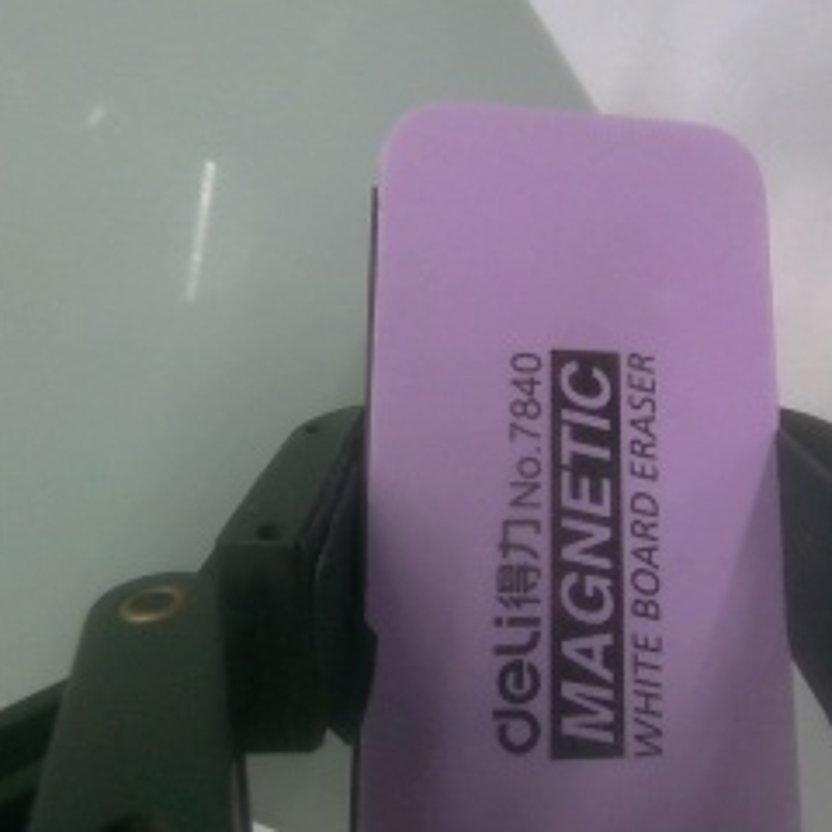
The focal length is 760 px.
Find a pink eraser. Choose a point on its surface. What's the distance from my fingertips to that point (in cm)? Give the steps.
Where the fingertips would meet: pixel (553, 466), depth: about 11.4 cm
Pink eraser: pixel (584, 708), depth: about 7.5 cm
Forward = object depth - fingertip depth = 7.5 - 11.4 = -3.9 cm
Right of the fingertips: about 0.0 cm
Down from the fingertips: about 2.2 cm
Distance = sqrt(forward^2 + right^2 + down^2) = sqrt((-3.9)^2 + 0.0^2 + 2.2^2) = 4.5 cm
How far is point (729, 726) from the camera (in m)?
0.077
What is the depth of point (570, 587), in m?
0.077
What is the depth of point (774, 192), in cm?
29.6
